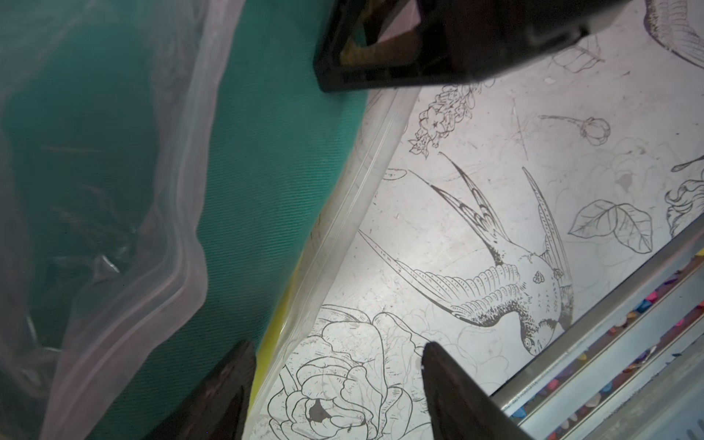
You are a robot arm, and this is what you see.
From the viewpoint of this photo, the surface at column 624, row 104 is 18.3 cm away.
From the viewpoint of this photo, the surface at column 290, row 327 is 17.6 cm away.
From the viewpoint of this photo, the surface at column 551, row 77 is 18.1 cm away.
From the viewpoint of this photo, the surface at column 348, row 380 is 17.9 cm away.
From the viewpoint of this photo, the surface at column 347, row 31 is 11.1 cm away.
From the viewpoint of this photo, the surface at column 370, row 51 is 10.7 cm away.
